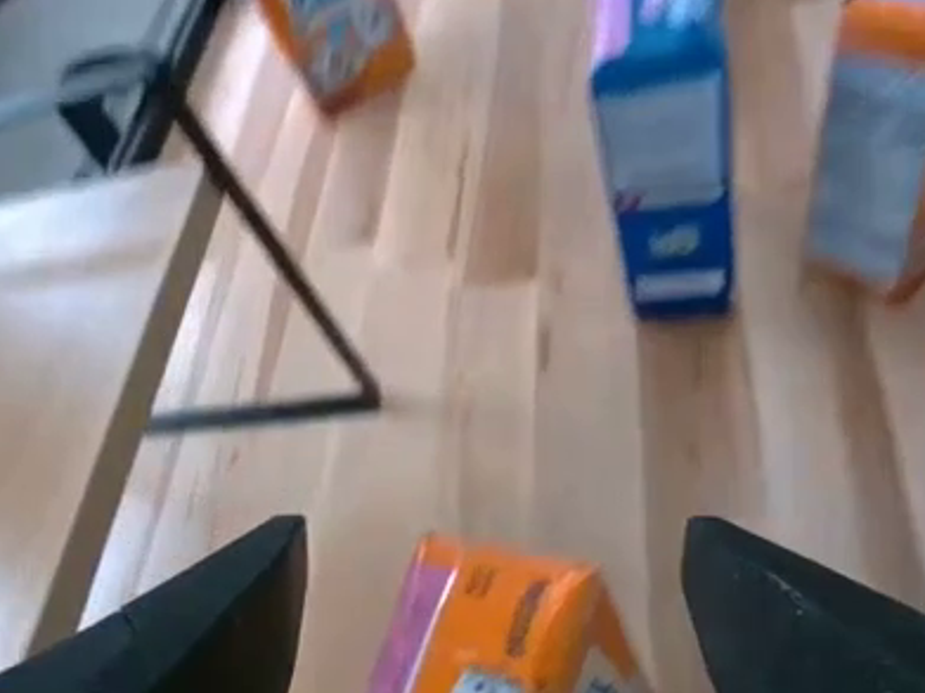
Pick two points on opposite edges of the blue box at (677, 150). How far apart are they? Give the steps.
Real span ≈ 4.1 cm
Edge pixels: (602, 154), (729, 148)
Span in the image = √((729 − 602)² + (154 − 148)²) = 127 px
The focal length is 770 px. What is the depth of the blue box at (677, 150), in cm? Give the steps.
Distance from the camera = focal length × real span ÷ span in the image = 770 × 4.1 ÷ 127 = 24.9 cm
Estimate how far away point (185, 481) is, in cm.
37.3
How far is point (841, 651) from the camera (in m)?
0.07
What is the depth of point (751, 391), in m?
0.30
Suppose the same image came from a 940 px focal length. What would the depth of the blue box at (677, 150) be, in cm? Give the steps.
Distance from the camera = focal length × real span ÷ span in the image = 940 × 4.1 ÷ 127 = 30.3 cm
